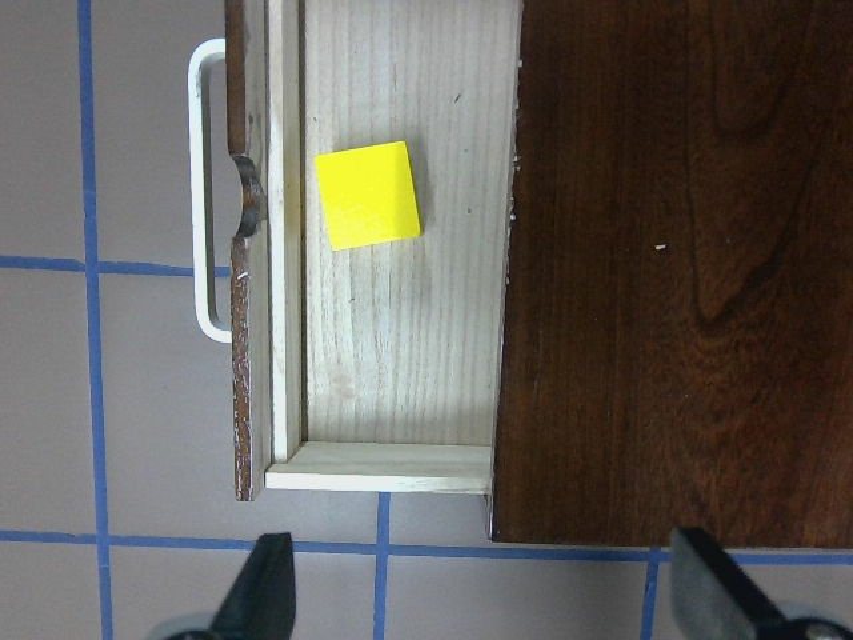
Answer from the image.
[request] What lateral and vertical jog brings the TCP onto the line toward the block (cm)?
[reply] 4.6 cm left and 10.2 cm up.
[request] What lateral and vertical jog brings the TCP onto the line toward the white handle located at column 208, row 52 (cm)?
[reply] 13.3 cm left and 18.2 cm up.
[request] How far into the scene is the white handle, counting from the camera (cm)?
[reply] ~33.2 cm.
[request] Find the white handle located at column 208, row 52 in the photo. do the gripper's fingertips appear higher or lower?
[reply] Lower.
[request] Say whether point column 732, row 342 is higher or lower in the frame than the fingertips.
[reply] Higher.
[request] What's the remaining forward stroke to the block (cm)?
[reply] ~17.8 cm.
